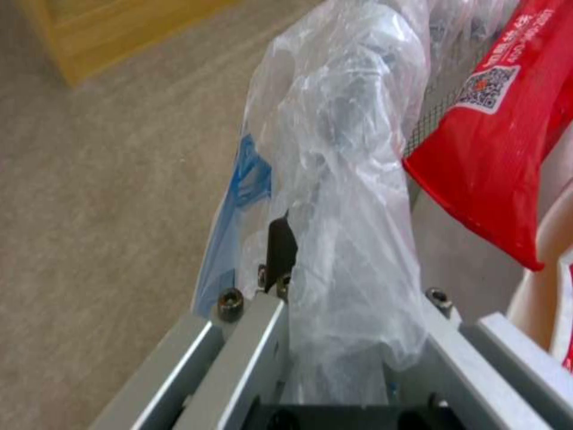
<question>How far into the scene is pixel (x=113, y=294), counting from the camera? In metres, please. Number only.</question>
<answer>0.399</answer>
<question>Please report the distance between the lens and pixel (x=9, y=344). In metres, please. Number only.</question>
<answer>0.358</answer>
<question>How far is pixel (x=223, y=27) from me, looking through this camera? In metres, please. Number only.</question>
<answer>0.660</answer>
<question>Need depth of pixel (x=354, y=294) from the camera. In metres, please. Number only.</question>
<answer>0.085</answer>
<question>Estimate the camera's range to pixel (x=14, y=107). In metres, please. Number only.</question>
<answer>0.500</answer>
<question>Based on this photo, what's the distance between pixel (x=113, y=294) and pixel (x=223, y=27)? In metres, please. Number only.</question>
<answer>0.488</answer>
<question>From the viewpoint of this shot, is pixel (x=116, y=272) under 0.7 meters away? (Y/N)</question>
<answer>Y.</answer>
